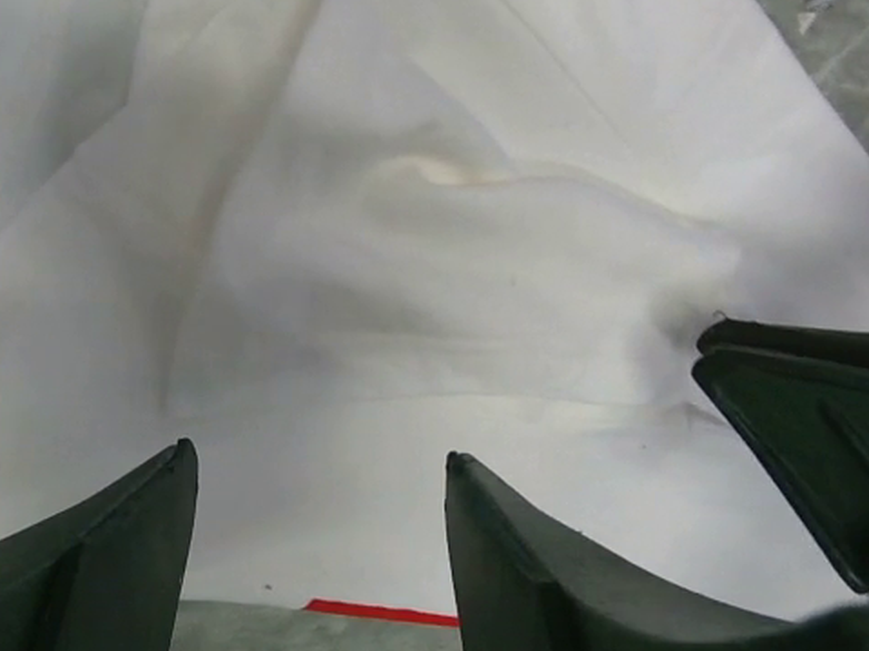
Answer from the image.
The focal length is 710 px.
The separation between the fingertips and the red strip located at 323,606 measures 143 millimetres.
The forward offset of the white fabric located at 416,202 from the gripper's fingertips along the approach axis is 93 millimetres.
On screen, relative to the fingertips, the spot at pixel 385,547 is lower.
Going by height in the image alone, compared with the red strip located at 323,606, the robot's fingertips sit higher.
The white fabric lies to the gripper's right.
